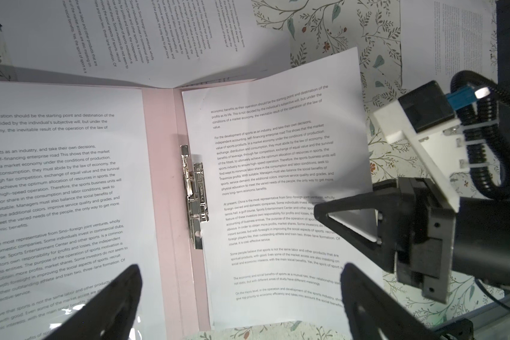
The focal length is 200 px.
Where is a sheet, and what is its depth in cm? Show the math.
Location: (277, 135)
Edges: (270, 77), (300, 319)
Apparent size = sqrt((300 - 270)^2 + (319 - 77)^2) = 244 px
Actual size ≈ 32.9 cm
Distance from the camera = focal length * actual size / apparent size = 200 * 32.9 / 244 = 27.0 cm
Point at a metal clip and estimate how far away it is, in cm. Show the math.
Location: (197, 206)
Edges: (192, 164), (201, 248)
Apparent size = sqrt((201 - 192)^2 + (248 - 164)^2) = 84 px
Actual size ≈ 10.7 cm
Distance from the camera = focal length * actual size / apparent size = 200 * 10.7 / 84 = 25.5 cm
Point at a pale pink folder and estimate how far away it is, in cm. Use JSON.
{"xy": [183, 277], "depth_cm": 26.8}
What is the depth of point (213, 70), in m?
0.28
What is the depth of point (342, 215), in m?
0.22
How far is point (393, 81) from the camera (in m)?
0.39
